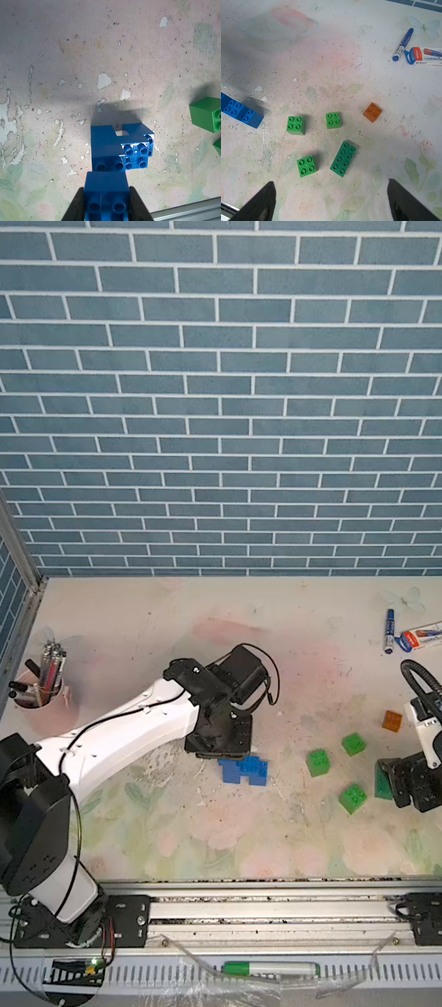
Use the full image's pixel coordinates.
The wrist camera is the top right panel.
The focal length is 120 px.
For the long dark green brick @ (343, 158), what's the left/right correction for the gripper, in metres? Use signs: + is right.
0.030

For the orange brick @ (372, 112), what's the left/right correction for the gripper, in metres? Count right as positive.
0.103

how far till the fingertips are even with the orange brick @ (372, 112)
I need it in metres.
0.202

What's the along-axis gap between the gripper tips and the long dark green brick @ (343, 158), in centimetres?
13.4

